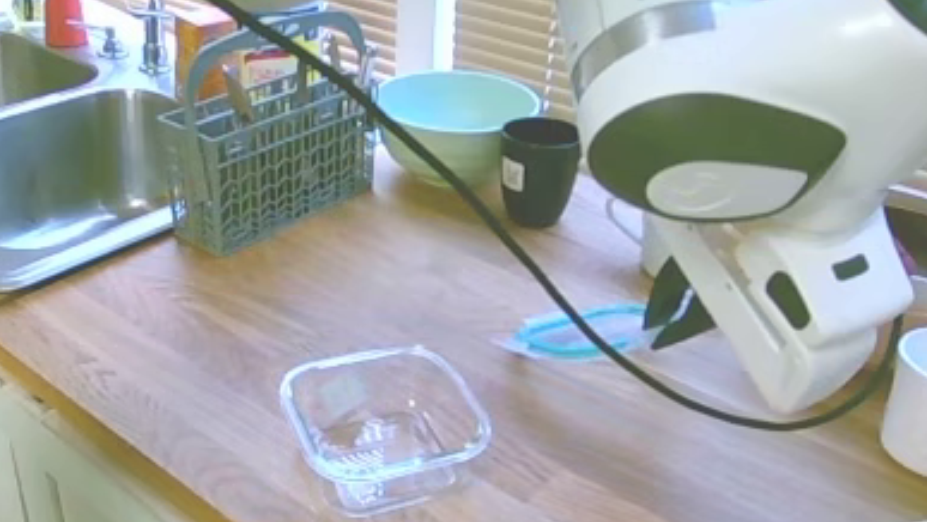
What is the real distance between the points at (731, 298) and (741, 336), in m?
0.02
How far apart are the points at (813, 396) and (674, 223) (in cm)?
13.1
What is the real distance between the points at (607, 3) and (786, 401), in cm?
26.1
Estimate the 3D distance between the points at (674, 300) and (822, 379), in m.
0.14
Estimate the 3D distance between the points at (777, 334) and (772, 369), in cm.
2.5
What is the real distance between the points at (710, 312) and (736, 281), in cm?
5.1
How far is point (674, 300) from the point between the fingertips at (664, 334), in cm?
5.3
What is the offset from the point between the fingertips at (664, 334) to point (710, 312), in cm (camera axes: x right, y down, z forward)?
0.2, -2.0, -8.1
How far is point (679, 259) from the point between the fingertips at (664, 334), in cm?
8.5
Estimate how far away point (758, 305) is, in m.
0.54
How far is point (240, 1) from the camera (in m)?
0.32
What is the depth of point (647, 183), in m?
0.42
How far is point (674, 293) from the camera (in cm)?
63.3
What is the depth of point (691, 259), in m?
0.59
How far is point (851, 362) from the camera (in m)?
0.51
